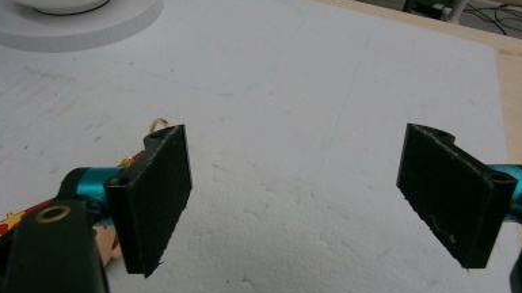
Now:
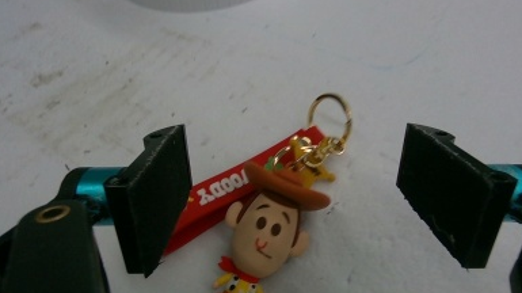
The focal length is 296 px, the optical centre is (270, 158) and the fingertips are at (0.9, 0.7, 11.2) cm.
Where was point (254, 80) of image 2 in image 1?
[111, 111]
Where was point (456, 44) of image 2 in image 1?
[290, 72]
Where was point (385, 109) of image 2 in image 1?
[223, 128]
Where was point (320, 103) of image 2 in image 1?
[155, 127]
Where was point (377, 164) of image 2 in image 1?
[209, 174]
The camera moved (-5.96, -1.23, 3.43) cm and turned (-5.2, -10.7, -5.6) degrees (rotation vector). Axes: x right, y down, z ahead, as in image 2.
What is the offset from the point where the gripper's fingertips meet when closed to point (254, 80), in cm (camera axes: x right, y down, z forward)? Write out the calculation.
Match in image 1: (111, 111)
Lens distortion: small
With the camera's turn undone = (111, 111) rotated by (5.2, 10.7, 5.6) degrees = (180, 76)
Parallax in x = 180 - 254 = -74 px
Pixels from centre = 180 - 270 = -90 px
Depth = (focal length · move right - pixels from centre · move ahead) / parallax = (296 · (-5.96) - (-90) · 3.43) / (-74) = (-1764.16 - (-308.7)) / (-74) = -1455.46 / (-74) = 19.7 cm
Right of the camera = (x - centre x) · depth / focal length = (254 - 270) · 19.7 / 296 = -1.1 cm
Down from the camera = (y - centre y) · depth / focal length = (80 - 158) · 19.7 / 296 = -5.2 cm
From the fingertips = (right, down, depth) - fingertips = (-1.1, -5.2, 19.7) - (0.9, 0.7, 11.2) = (-2.0, -5.9, 8.5) cm
If I closed now, would that point be between the fingertips? no
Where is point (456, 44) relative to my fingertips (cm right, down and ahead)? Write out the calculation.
Match in image 1: (290, 72)
Lens distortion: small
With the camera's turn undone = (290, 72) rotated by (5.2, 10.7, 5.6) degrees = (359, 44)
Parallax in x = 359 - 456 = -97 px
Pixels from centre = 359 - 270 = 89 px
Depth = (focal length · move right - pixels from centre · move ahead) / parallax = (296 · (-5.96) - 89 · 3.43) / (-97) = (-1764.16 - 305.27) / (-97) = -2069.43 / (-97) = 21.3 cm
Right of the camera ≈ 13.5 cm
Down from the camera ≈ -8.3 cm
From the fingertips = (right, down, depth) - fingertips = (13.5, -8.3, 21.3) - (0.9, 0.7, 11.2) = (12.6, -9.0, 10.1) cm
If I closed now, would that point be between the fingertips? no
